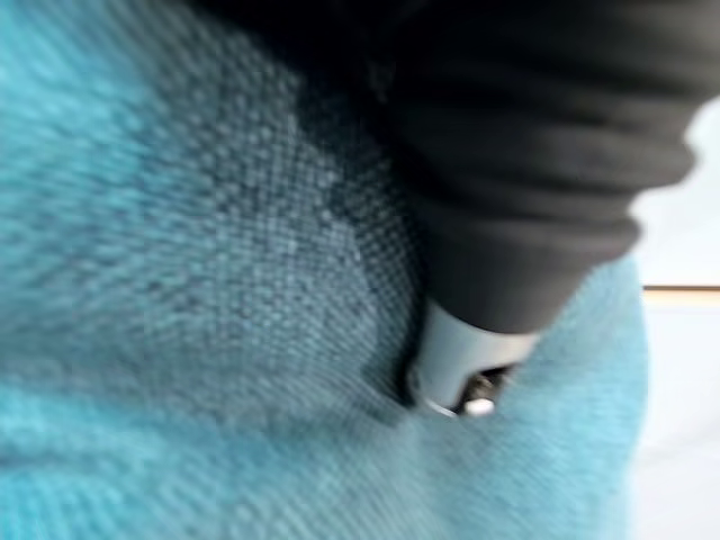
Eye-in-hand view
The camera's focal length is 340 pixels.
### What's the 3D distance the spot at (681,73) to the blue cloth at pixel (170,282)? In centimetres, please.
7.7

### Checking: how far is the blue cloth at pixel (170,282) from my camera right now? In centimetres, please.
5.6

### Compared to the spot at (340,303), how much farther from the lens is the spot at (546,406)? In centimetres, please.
3.6

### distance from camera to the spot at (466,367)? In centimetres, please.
7.2

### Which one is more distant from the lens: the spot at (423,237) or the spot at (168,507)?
spot at (423,237)

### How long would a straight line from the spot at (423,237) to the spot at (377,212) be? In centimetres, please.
1.2

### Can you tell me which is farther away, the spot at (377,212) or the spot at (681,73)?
spot at (377,212)

